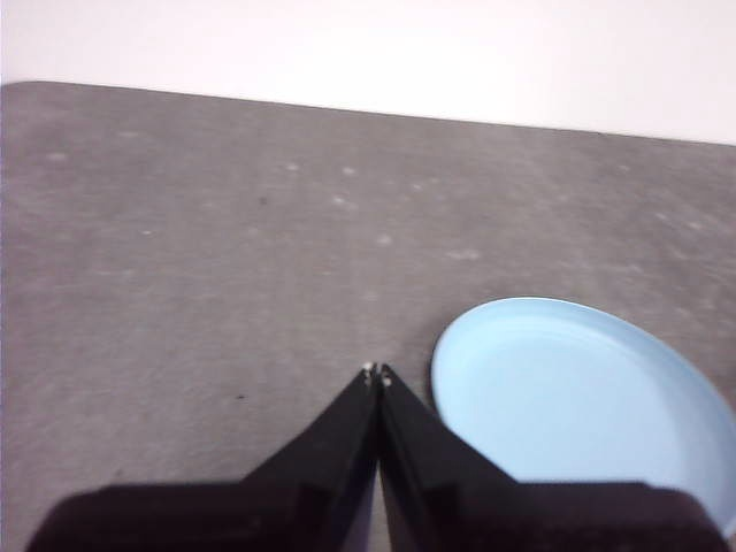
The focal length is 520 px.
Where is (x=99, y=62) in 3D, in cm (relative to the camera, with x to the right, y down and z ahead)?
(-36.7, -28.4, 69.4)

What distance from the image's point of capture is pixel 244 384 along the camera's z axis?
344 millimetres

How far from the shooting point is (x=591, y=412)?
36.4 centimetres

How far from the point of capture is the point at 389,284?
454 mm

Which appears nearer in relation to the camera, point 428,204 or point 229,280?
point 229,280

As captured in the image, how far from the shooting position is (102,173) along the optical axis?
0.529 meters

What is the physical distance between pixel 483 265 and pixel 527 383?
15.3 cm

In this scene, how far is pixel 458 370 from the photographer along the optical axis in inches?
14.64

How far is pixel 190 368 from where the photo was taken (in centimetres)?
34.8

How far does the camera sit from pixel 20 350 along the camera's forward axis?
0.339m

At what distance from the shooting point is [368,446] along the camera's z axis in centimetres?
10.5

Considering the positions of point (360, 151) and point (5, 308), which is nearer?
point (5, 308)

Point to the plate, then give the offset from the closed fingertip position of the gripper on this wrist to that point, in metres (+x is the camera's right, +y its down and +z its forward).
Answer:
(575,403), offset (0.140, 0.062, 0.236)

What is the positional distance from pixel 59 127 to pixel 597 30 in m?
0.718

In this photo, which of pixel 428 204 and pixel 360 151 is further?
pixel 360 151

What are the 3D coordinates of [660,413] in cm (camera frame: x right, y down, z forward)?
(20.0, 9.6, 37.1)

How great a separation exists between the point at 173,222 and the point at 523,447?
352 millimetres
